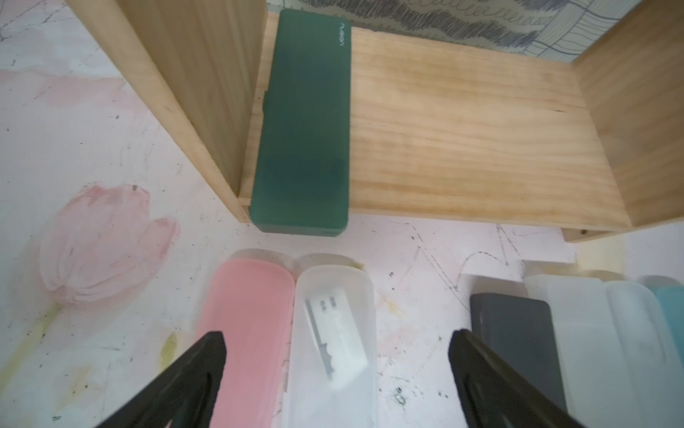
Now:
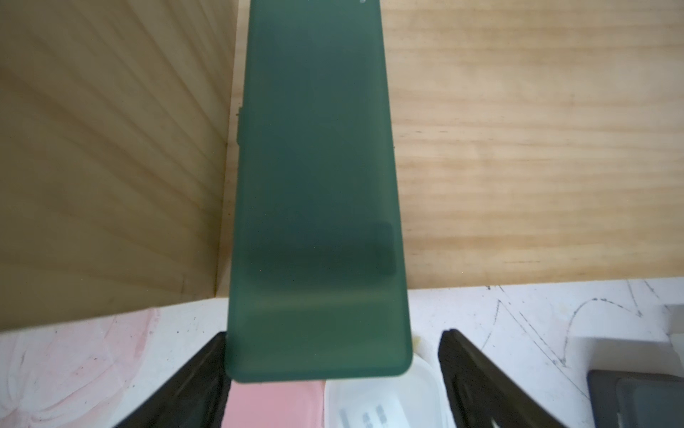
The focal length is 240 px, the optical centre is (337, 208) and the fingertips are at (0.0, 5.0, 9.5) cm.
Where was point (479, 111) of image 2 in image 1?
[406, 117]
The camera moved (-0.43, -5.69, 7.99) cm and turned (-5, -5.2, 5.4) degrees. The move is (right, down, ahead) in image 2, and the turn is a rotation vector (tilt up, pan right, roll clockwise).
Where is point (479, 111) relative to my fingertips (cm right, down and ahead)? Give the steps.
Same point in image 1: (406, 117)
Lens distortion: small
Corrected for the turn = (406, 117) rotated by (5, 5.2, -5.4) degrees = (423, 81)
Shift in x = 423 − 479 = -56 px
Pixels from centre = 423 − 337 = 86 px
Depth = (focal length × move right − pixels from centre × move ahead) ÷ shift = (240 × (-0.43) − 86 × 7.99) ÷ (-56) = (-103.2 − 687.14) ÷ (-56) = -790.34 ÷ (-56) = 14.1 cm
Right of the camera ≈ 8.4 cm
Down from the camera ≈ -5.3 cm
Offset = (right, down, depth) − fingertips = (8.4, -5.3, 14.1) − (0.0, 5.0, 9.5) = (8.4, -10.3, 4.6) cm
Would the fingertips close on that exact spot? no
